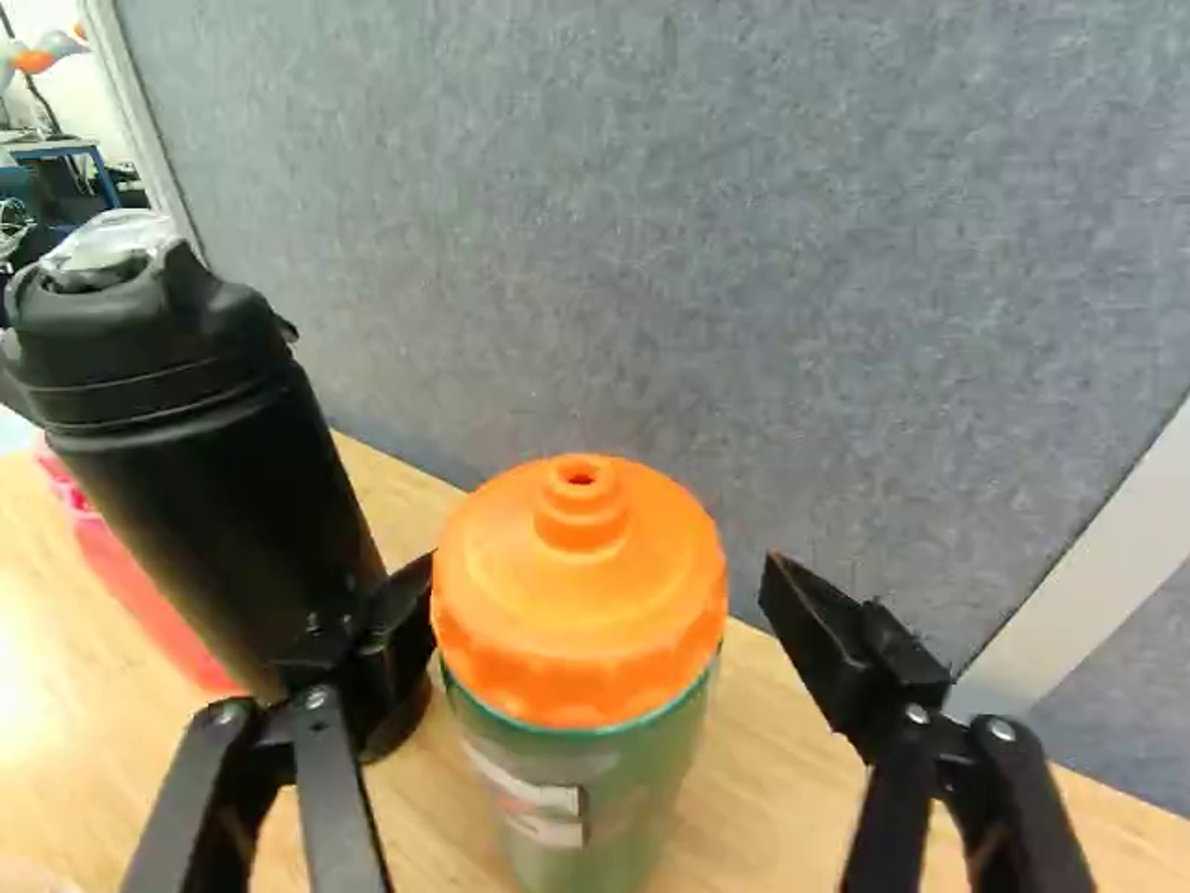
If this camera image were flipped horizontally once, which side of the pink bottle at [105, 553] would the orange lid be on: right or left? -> left
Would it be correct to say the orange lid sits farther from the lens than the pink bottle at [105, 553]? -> no
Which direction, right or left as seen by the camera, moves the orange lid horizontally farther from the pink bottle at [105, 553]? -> right
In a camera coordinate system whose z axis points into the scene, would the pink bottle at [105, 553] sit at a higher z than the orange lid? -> yes
